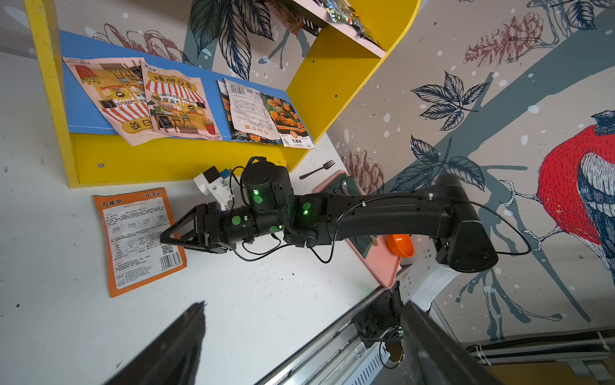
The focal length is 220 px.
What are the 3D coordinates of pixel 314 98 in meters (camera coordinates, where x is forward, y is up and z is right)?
(0.608, 0.235, 0.030)

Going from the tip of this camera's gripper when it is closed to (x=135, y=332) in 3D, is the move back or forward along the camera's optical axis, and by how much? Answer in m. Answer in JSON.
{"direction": "forward", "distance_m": 0.231}

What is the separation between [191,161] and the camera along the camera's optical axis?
1.710 feet

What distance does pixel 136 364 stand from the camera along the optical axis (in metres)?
0.06

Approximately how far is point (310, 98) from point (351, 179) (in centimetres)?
38.1

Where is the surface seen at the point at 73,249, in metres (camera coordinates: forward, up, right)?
(0.334, -0.089, -0.357)

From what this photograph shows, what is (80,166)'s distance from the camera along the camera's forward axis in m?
0.39

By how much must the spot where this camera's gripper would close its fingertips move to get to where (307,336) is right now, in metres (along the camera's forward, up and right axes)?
(0.376, -0.253, 0.009)

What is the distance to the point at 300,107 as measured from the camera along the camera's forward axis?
25.69 inches

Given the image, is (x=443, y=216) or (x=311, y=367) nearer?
(x=443, y=216)

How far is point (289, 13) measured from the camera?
0.47m

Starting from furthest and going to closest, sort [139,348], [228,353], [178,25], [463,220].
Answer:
[178,25], [228,353], [139,348], [463,220]

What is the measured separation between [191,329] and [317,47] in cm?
65.2

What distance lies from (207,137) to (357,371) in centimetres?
57.0

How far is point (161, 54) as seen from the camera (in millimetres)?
592

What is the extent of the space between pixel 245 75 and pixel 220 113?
0.37 meters

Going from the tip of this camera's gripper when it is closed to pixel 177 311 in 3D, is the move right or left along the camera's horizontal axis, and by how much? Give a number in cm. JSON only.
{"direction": "left", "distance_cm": 21.5}

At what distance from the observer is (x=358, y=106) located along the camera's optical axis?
3.196ft

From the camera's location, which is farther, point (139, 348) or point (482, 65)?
point (482, 65)

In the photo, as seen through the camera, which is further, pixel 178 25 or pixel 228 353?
pixel 178 25

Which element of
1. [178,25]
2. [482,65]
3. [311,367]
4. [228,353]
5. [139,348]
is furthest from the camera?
[482,65]

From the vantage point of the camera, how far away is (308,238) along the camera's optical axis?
33.1 centimetres

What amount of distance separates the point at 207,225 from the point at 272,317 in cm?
24.2

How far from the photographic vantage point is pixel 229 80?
53.9 cm

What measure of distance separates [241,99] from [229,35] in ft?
0.85

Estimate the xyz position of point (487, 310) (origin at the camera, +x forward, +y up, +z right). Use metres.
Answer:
(0.692, -0.368, 0.593)

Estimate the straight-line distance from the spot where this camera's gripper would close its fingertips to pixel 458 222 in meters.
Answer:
0.27
